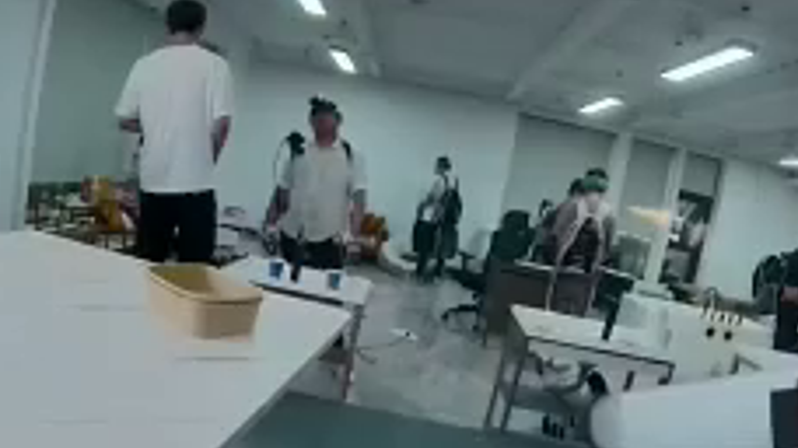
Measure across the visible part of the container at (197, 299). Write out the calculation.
Real size ≈ 14.3 cm
Edge pixels: (152, 301), (260, 301)
Size in the image = 260 − 152 = 108 px
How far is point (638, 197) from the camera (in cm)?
491.0
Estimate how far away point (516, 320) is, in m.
2.39
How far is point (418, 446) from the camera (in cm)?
197.7
